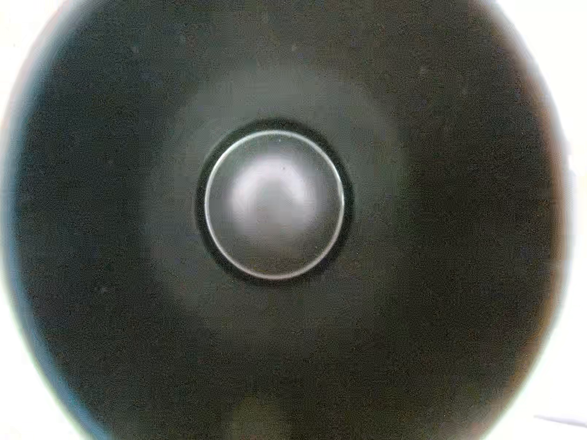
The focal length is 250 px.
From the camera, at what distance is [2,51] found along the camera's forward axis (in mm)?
135

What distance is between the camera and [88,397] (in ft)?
0.21

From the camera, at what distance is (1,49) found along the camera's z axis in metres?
0.13

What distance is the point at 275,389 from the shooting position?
7.0cm

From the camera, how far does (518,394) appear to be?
0.07 meters

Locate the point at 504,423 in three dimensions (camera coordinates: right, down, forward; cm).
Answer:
(5.2, 4.8, 6.8)

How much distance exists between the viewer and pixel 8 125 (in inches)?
1.94

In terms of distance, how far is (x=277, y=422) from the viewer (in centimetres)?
6.1

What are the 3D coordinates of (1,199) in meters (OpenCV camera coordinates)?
(-0.069, -0.005, 0.052)

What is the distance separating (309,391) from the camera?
10.1 cm

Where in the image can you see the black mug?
(271,205)
